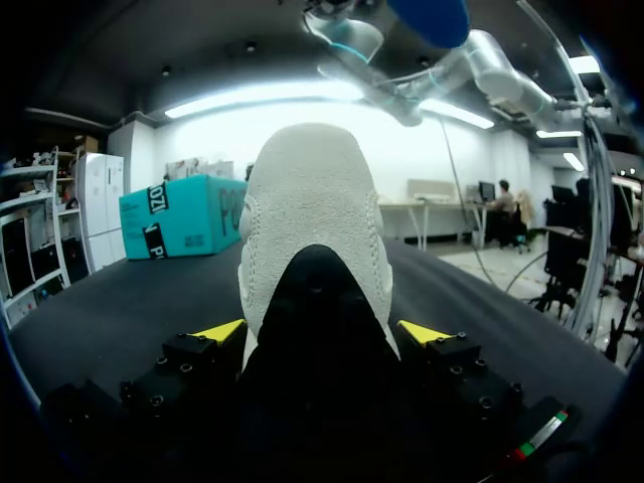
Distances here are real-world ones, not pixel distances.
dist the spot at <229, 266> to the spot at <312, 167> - 0.8 feet.
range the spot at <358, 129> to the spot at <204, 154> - 8.0 feet.
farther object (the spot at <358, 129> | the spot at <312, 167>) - The spot at <358, 129>.
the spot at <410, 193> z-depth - 10.4 feet.
